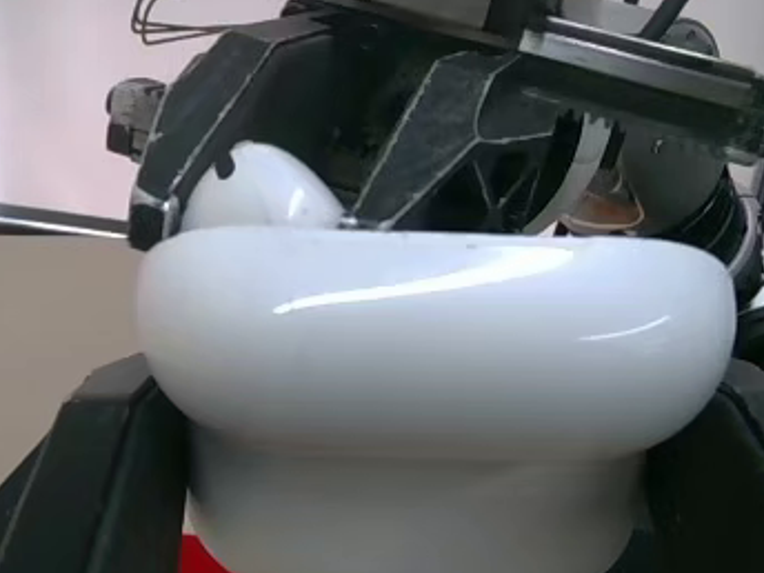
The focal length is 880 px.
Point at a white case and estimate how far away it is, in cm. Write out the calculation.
Pixel: (438, 398)
Edge pixels: (179, 407), (685, 425)
Span in the image = √((685 - 179)² + (425 - 407)²) = 506 px
Real span ≈ 4.5 cm
Depth = focal length × real span / span in the image = 880 × 4.5 / 506 = 7.8 cm
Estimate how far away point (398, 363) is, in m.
0.07
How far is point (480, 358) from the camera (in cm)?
7.4
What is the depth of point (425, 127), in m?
0.13
